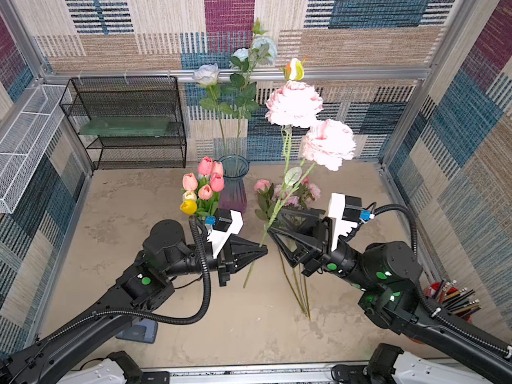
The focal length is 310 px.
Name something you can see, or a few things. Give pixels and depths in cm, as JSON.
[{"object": "white wire mesh tray", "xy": [5, 178], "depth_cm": 73.1}, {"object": "white rose branch", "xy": [233, 91], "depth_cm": 89.8}, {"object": "black wire mesh shelf", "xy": [121, 121], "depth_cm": 107.8}, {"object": "green tray on shelf", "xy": [110, 125], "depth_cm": 99.4}]
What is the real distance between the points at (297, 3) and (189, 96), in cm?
42.3
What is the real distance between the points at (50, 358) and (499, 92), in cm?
106.3
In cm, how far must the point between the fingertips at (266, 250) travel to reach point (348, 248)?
15.5
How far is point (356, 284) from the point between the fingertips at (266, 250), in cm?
17.1
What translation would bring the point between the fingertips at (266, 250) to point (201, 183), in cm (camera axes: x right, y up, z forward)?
-14.0, 13.8, 15.3
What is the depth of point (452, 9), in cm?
84.4
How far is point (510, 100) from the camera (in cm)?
71.7
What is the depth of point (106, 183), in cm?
117.6
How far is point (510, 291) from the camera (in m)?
0.731
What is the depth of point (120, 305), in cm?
50.4
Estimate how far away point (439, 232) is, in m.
0.976
